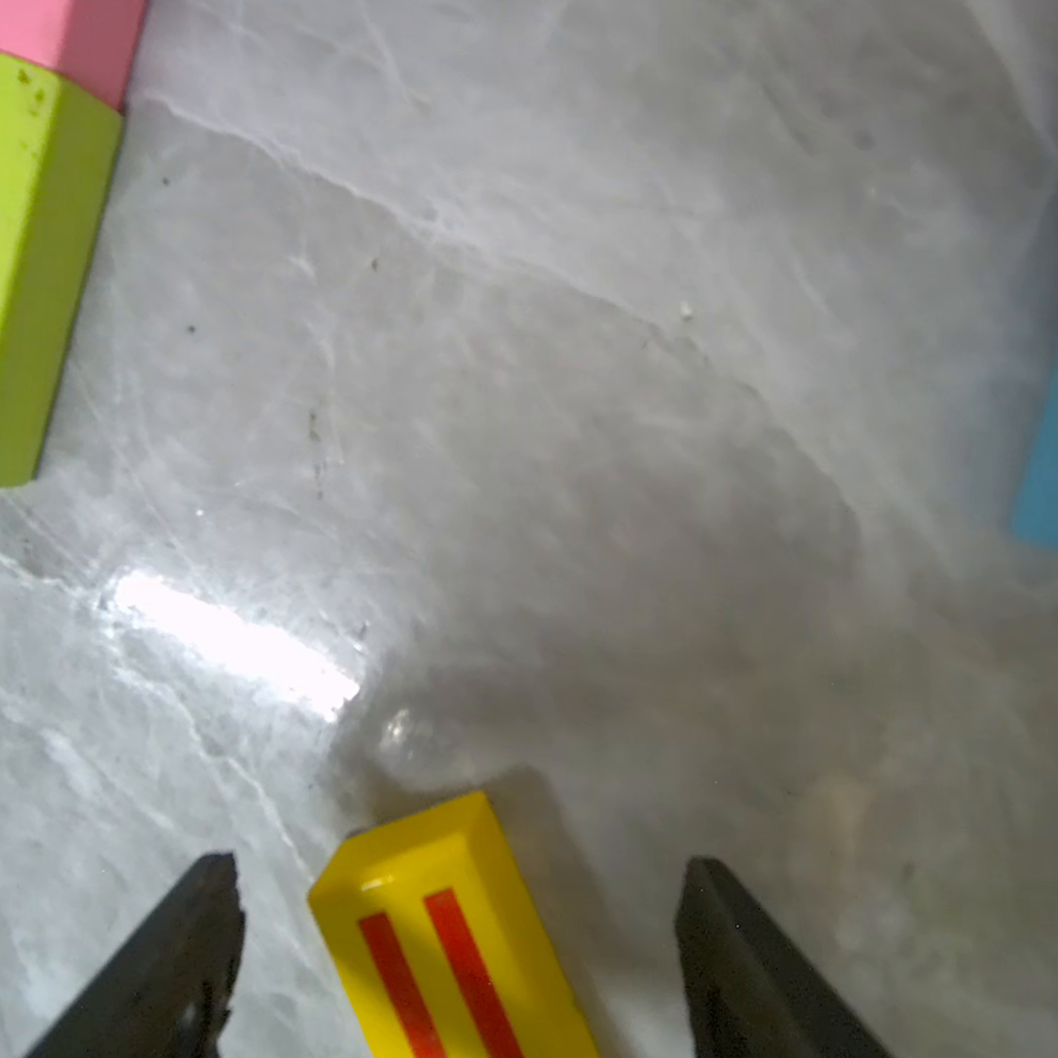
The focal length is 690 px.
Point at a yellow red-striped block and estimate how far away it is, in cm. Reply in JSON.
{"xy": [423, 908], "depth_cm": 10.1}
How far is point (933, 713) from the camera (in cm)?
9.8
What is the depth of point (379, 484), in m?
0.111
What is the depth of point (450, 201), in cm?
10.4
